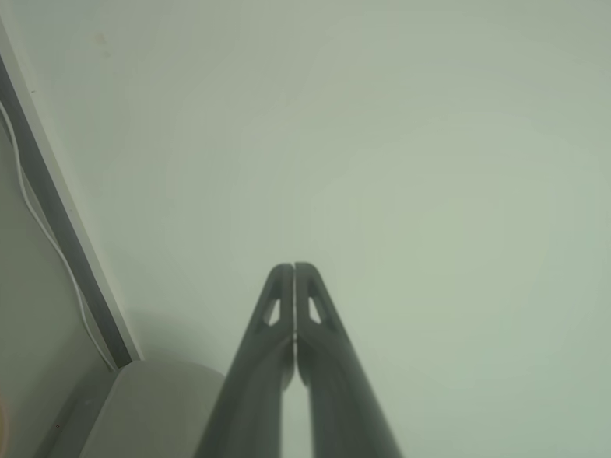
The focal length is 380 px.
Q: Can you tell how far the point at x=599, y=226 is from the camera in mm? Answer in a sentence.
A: The point at x=599, y=226 sits 689 millimetres from the camera.
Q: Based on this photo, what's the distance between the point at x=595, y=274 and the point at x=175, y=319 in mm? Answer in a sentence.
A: Measured point to point, the point at x=595, y=274 and the point at x=175, y=319 are 880 millimetres apart.
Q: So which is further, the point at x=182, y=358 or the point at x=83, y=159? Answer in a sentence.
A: Of the point at x=182, y=358 and the point at x=83, y=159, the one farther from the camera is the point at x=182, y=358.
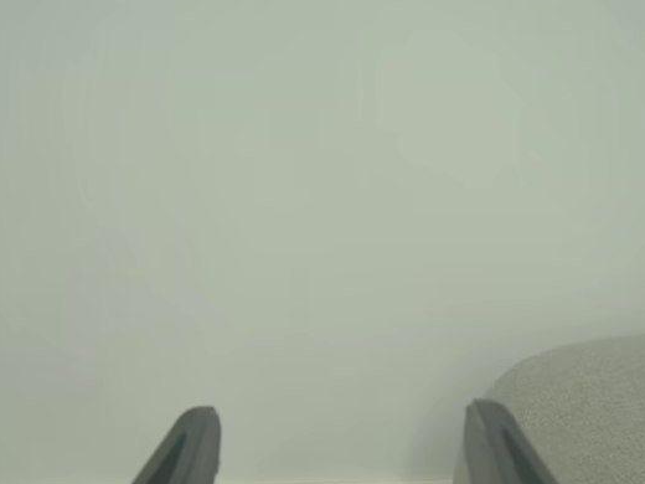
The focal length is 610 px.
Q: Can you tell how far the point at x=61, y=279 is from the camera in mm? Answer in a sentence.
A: The point at x=61, y=279 sits 631 millimetres from the camera.
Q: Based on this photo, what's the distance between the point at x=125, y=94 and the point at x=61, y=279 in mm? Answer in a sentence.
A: Measured point to point, the point at x=125, y=94 and the point at x=61, y=279 are 203 millimetres apart.
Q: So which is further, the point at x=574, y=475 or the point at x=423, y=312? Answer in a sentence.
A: Of the point at x=574, y=475 and the point at x=423, y=312, the one farther from the camera is the point at x=423, y=312.
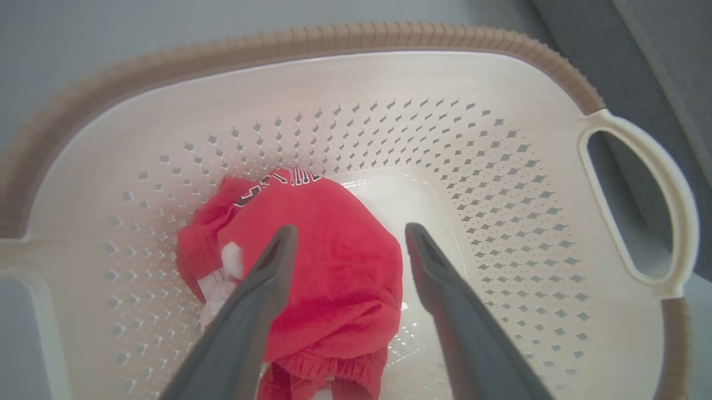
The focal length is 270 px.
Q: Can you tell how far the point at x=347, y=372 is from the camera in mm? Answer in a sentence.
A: The point at x=347, y=372 sits 188 millimetres from the camera.
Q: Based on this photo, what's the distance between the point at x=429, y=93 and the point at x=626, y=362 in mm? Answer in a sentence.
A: Measured point to point, the point at x=429, y=93 and the point at x=626, y=362 are 206 millimetres apart.
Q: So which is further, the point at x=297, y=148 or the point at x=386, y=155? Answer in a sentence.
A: Of the point at x=297, y=148 and the point at x=386, y=155, the one farther from the camera is the point at x=386, y=155.
